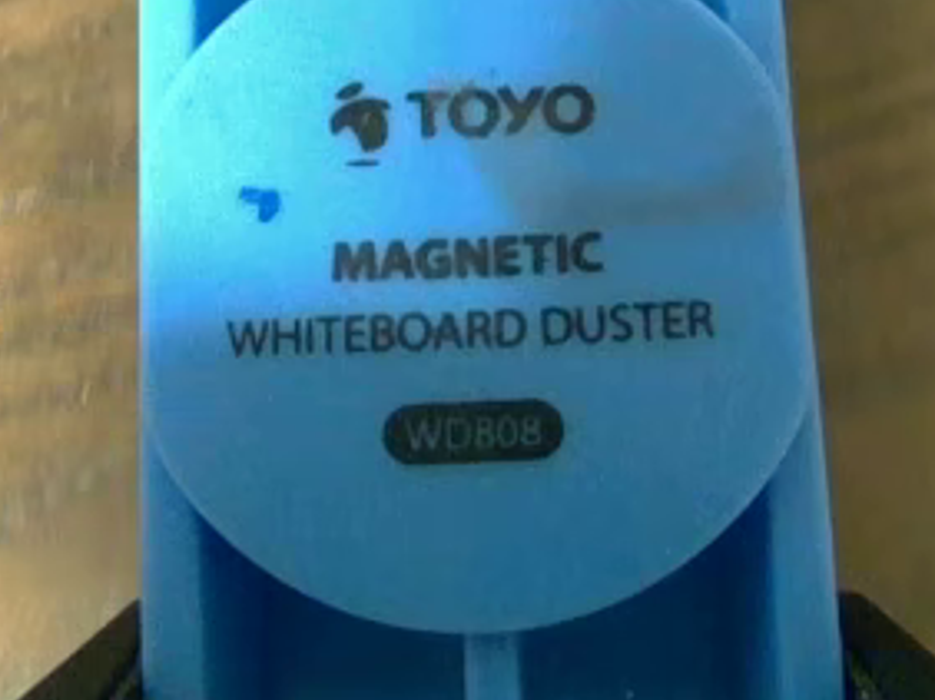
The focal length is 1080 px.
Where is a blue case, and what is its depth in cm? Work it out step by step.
Location: (492, 668)
Edges: (144, 294), (804, 289)
Span in the image = √((804 − 144)² + (294 − 289)²) = 660 px
Real span ≈ 4.6 cm
Distance from the camera = focal length × real span / span in the image = 1080 × 4.6 / 660 = 7.5 cm
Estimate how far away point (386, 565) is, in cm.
7.3
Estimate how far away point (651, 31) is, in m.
0.078
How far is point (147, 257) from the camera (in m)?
0.076
